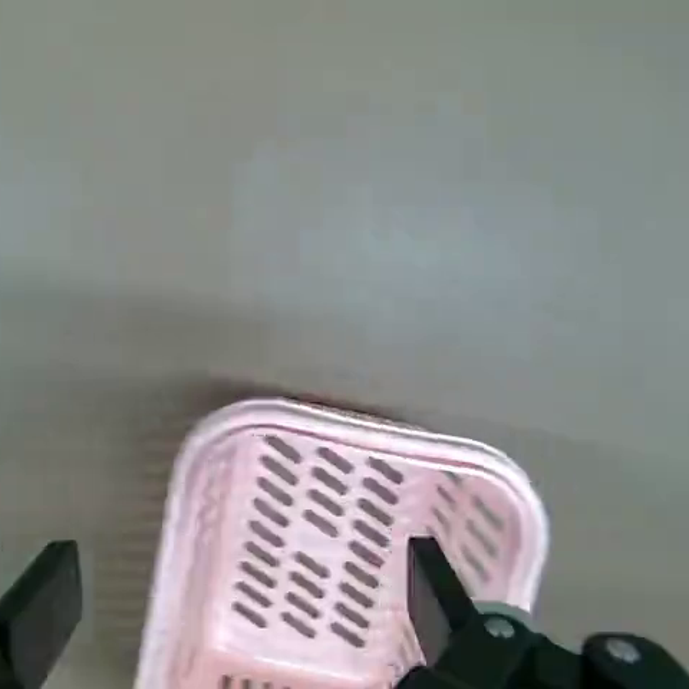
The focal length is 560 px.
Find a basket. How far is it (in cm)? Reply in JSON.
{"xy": [297, 503], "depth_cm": 44.7}
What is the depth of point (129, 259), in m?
0.433
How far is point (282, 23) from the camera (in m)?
0.410
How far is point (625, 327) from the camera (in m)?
0.425
